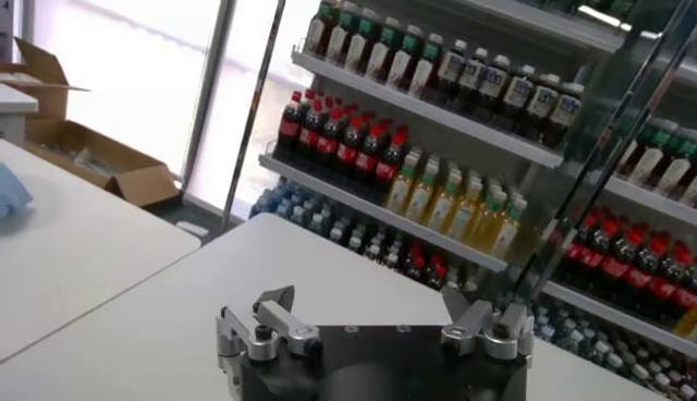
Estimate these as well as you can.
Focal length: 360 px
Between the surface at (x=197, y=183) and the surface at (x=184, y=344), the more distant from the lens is the surface at (x=197, y=183).
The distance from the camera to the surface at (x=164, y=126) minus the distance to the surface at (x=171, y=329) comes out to 174cm.
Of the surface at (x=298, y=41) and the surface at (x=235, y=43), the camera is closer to the surface at (x=298, y=41).
